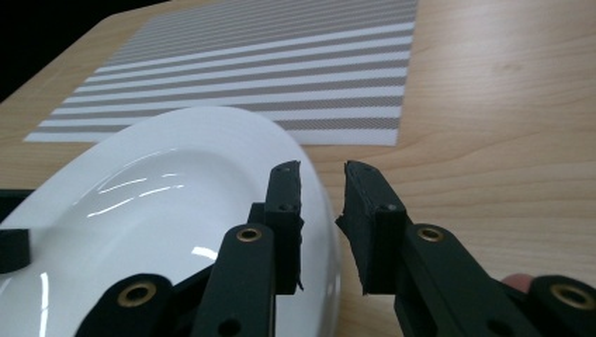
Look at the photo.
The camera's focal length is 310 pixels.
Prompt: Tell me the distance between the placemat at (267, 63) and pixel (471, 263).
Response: 28.7 cm.

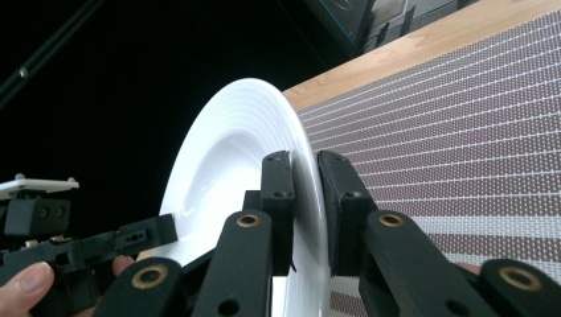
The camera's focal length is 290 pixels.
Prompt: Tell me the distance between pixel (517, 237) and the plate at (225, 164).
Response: 17.3 cm.

